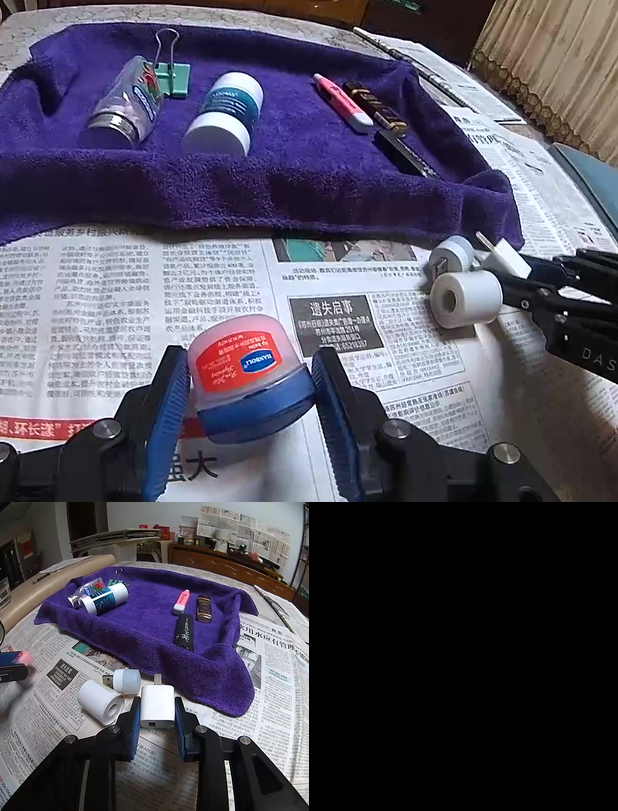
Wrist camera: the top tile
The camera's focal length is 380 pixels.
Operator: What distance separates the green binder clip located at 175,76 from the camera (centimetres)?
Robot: About 24 cm.
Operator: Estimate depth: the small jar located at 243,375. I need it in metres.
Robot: That's 0.10 m.
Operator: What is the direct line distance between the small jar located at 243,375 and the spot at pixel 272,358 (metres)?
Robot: Straight line: 0.01 m.
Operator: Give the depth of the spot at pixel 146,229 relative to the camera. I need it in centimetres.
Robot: Estimated at 17 cm.
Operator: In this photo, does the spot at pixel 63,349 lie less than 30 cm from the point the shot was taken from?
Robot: Yes
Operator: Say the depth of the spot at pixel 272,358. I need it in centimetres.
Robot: 11 cm, roughly.
